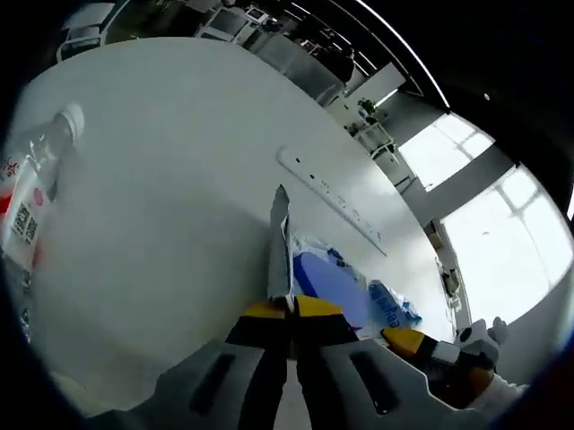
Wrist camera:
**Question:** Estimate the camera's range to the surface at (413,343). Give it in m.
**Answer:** 0.128 meters

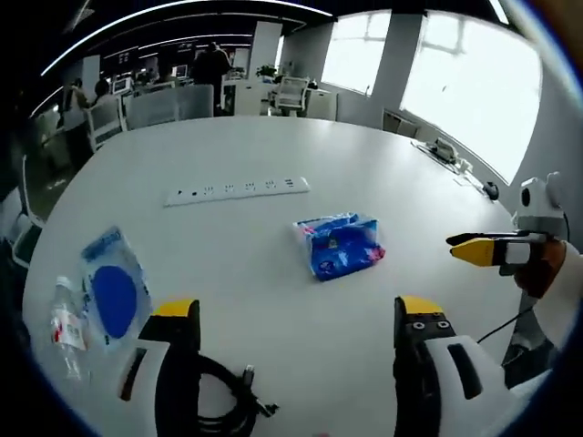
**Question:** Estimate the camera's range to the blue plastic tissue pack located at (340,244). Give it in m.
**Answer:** 0.283 meters

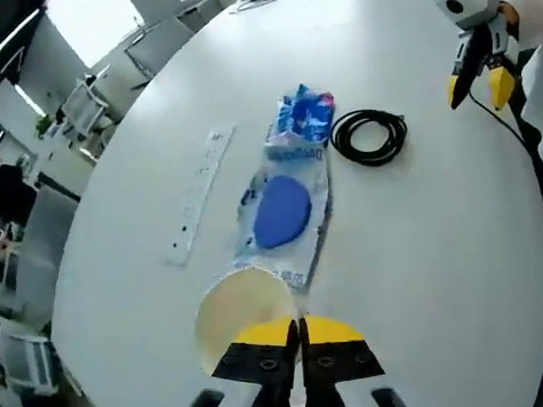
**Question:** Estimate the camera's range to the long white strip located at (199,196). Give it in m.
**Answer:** 0.417 meters

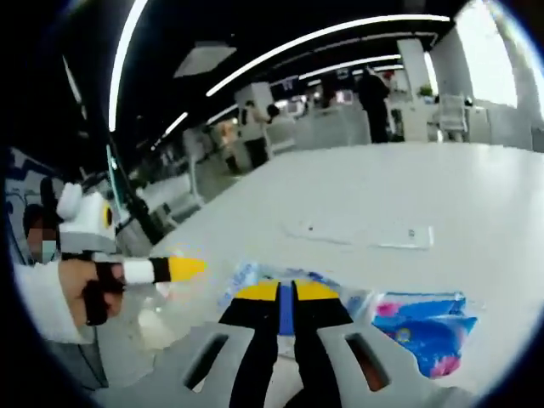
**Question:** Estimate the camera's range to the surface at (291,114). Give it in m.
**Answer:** 3.148 meters

